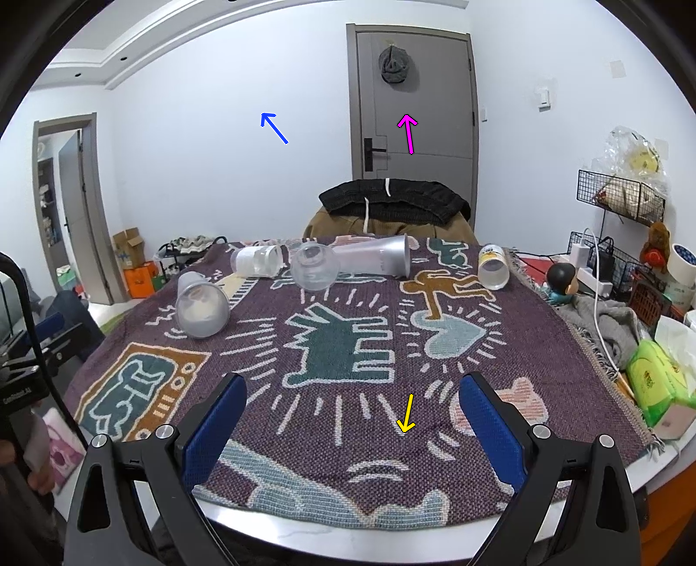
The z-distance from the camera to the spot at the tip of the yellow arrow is 225 mm.
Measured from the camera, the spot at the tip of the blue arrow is 1474 mm away.
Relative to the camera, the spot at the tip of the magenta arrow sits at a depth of 1456 mm.
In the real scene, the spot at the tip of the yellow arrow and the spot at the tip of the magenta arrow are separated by 1843 mm, point to point.
